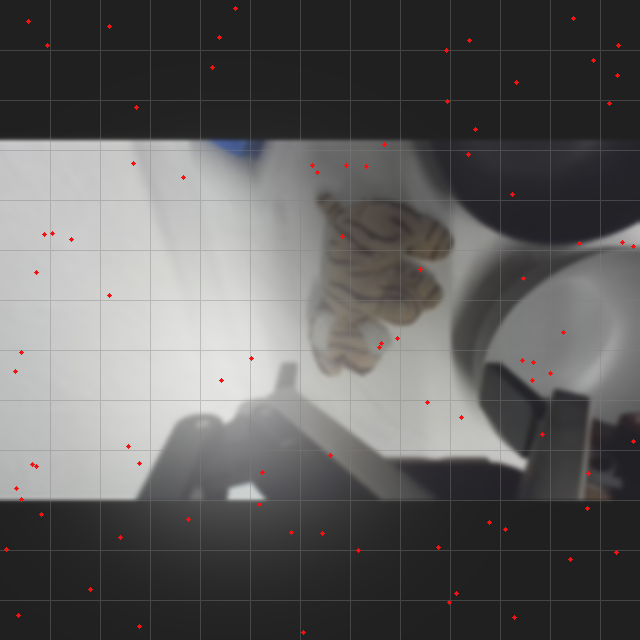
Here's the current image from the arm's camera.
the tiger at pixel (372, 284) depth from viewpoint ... 0.262m
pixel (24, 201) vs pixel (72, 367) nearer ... Pixel (24, 201)
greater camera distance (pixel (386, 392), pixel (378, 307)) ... Pixel (386, 392)
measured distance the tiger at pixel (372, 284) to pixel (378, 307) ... 0.019m
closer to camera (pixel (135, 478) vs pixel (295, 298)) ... Pixel (295, 298)
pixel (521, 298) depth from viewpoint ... 0.246m
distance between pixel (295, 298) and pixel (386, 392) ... 0.126m
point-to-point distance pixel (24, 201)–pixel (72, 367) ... 0.147m
